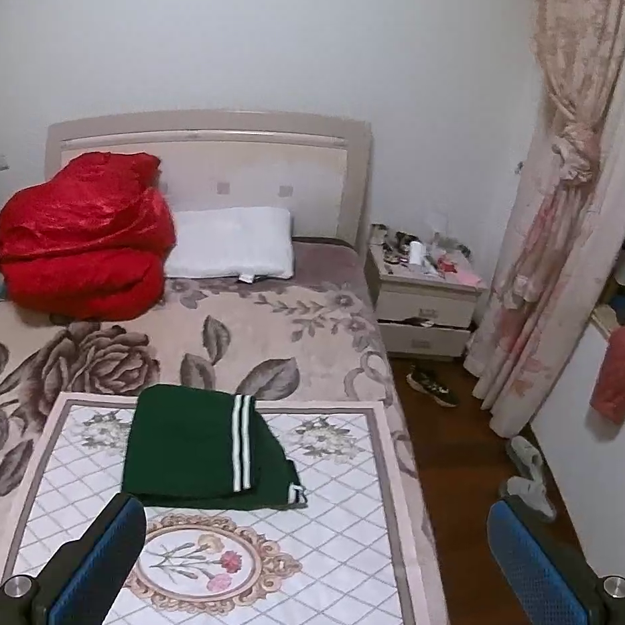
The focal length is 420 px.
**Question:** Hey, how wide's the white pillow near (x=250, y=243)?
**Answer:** Approximately 0.44 m.

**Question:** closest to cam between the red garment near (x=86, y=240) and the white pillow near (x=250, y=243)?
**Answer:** The red garment.

